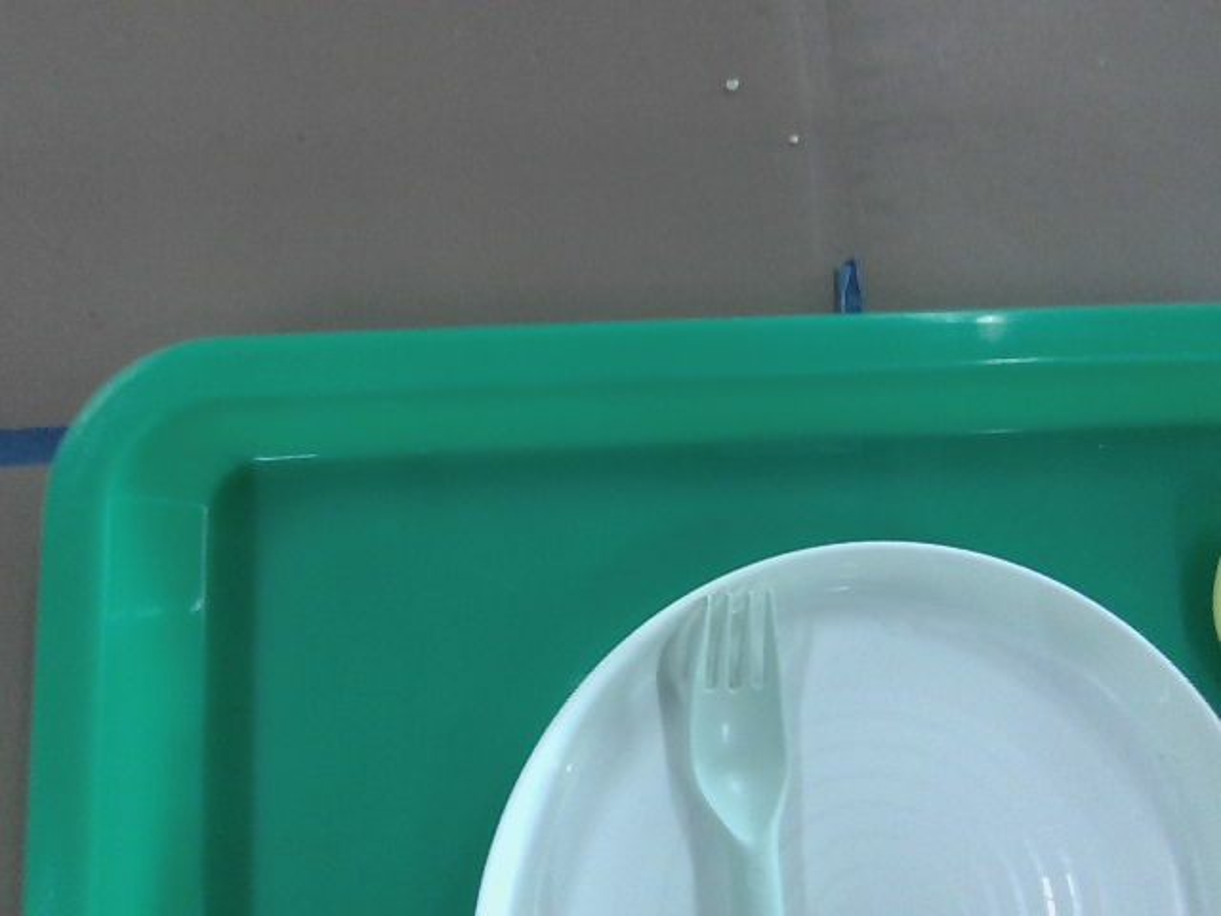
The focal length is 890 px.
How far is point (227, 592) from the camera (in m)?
0.214
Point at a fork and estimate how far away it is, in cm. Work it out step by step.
Location: (739, 745)
Edge pixels: (692, 758), (787, 750)
Size in pixels = sqrt((787 - 692)^2 + (758 - 750)^2) = 95 px
True size: about 2.2 cm
Depth = focal length * true size / size in pixels = 890 * 2.2 / 95 = 20.6 cm
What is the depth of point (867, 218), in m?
0.244
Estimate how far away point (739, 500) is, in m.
0.223
